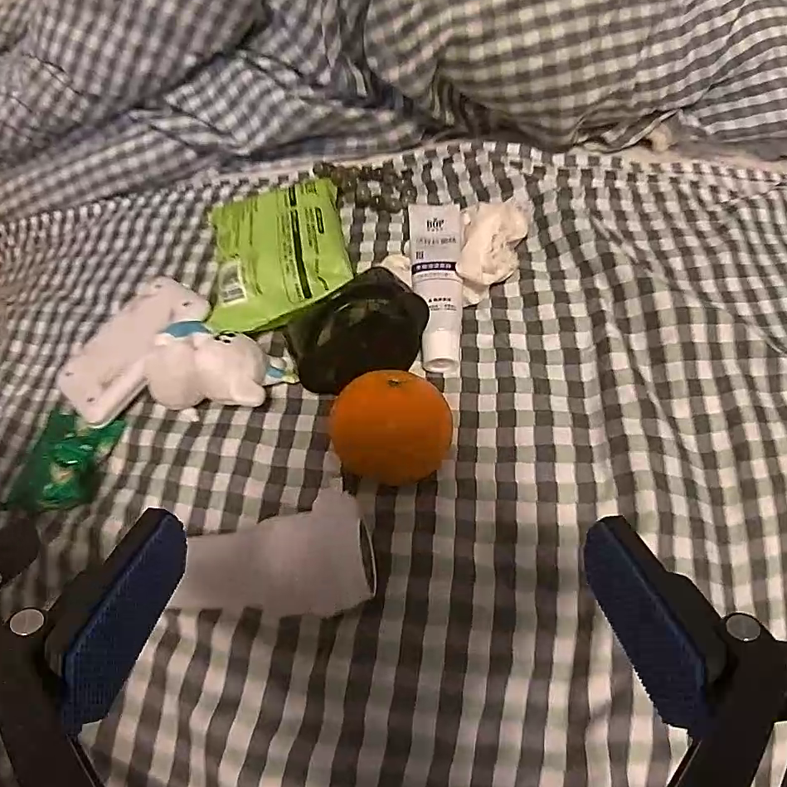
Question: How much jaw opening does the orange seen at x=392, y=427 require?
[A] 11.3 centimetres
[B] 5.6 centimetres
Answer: B

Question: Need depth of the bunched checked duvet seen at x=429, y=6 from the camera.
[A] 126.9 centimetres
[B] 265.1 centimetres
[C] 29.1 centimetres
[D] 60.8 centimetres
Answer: C

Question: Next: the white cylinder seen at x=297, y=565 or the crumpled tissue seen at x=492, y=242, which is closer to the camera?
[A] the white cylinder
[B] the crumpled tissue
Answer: A

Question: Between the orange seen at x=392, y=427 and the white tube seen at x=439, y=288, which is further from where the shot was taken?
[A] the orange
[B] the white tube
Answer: B

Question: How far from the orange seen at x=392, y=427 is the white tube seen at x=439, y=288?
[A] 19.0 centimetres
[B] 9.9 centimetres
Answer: B

